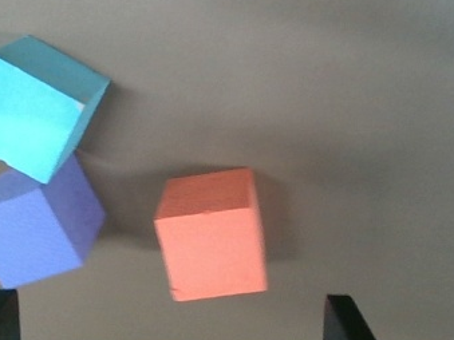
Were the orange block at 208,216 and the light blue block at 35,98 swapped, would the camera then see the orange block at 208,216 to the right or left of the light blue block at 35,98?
left
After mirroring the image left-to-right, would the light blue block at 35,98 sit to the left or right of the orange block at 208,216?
right
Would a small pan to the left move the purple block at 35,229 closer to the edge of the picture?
no
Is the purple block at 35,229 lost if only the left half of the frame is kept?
no
